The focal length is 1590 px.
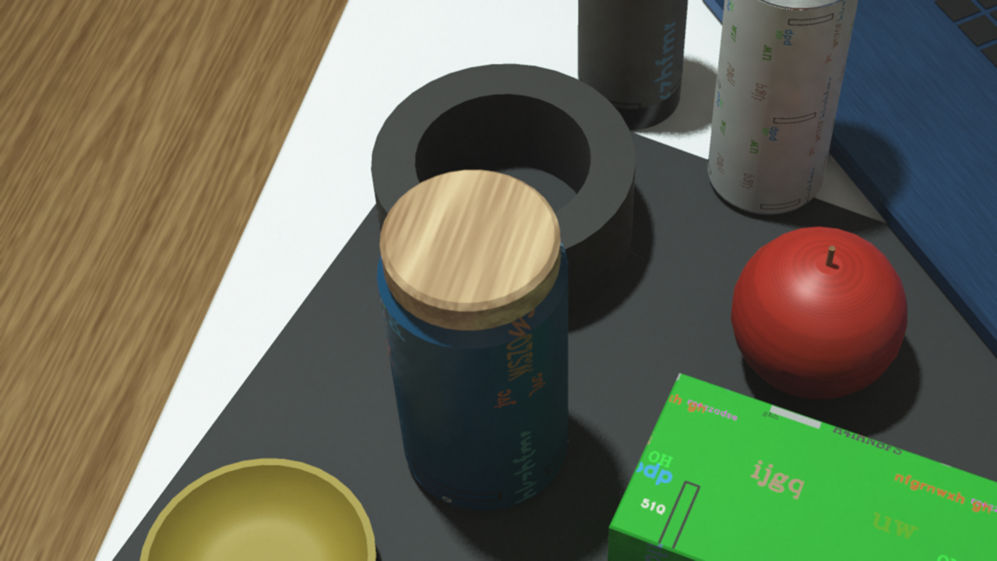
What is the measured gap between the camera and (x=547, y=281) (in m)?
0.54

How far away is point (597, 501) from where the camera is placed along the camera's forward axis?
637mm

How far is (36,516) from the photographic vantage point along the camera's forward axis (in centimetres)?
146.9

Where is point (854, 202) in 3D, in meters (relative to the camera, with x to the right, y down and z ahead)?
(0.163, -0.036, 0.728)

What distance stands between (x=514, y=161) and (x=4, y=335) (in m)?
0.99

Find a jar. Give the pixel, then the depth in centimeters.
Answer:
[477,336], 54.0 centimeters

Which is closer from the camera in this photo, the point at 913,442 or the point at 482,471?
the point at 482,471

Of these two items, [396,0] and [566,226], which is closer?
[566,226]

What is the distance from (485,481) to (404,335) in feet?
0.29

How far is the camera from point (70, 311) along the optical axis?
63.39 inches

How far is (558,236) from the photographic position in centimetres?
54.5

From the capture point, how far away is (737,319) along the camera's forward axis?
0.64 metres

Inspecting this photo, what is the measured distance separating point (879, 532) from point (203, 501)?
0.858 feet

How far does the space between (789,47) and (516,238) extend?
0.16 metres

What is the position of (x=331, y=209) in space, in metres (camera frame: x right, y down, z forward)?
(-0.077, -0.033, 0.736)

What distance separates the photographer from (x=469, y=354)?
0.54m

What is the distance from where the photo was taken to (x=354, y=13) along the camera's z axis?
0.81 m
